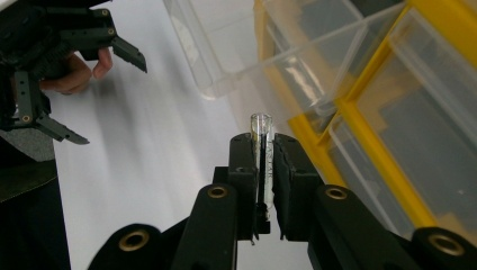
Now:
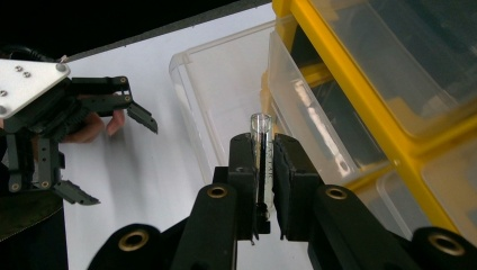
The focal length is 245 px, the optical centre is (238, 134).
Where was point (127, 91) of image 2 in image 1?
[111, 26]
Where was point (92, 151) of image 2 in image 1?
[82, 103]
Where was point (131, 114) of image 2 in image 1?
[116, 49]
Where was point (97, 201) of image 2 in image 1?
[86, 141]
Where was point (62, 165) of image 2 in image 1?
[47, 108]
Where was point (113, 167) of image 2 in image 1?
[104, 120]
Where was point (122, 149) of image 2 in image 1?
[113, 101]
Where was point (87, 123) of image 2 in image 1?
[71, 69]
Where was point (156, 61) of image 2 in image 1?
[145, 12]
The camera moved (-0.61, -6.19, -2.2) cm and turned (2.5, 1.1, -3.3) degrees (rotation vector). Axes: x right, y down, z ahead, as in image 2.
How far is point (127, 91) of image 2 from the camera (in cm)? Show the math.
Match in image 1: (111, 26)
Lens distortion: small
Without the rotation = (111, 26) rotated by (-2.5, -1.1, 3.3) degrees = (114, 30)
Disparity in y = 30 - 91 = -61 px
Pixels from centre = 30 - 134 = -104 px
Depth = (focal length * move down - pixels from centre * move ahead) / disparity = (245 * (-6.19) - (-104) * (-2.2)) / (-61) = (-1516.55 - 228.8) / (-61) = -1745.35 / (-61) = 28.6 cm
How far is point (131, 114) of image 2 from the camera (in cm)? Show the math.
Match in image 1: (116, 49)
Lens distortion: small
Without the rotation = (116, 49) rotated by (-2.5, -1.1, 3.3) degrees = (117, 53)
Disparity in y = 53 - 114 = -61 px
Pixels from centre = 53 - 134 = -81 px
Depth = (focal length * move down - pixels from centre * move ahead) / disparity = (245 * (-6.19) - (-81) * (-2.2)) / (-61) = (-1516.55 - 178.2) / (-61) = -1694.75 / (-61) = 27.8 cm
